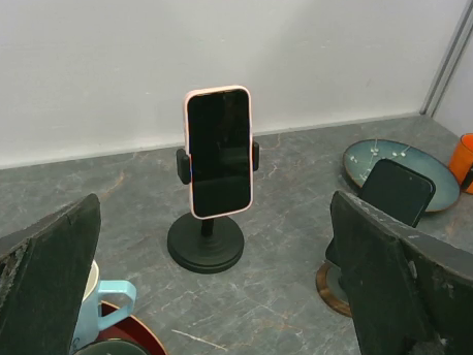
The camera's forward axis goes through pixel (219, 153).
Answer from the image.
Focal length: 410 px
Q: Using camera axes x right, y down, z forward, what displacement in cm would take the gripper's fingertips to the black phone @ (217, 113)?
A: (-0.1, -6.2, 28.3)
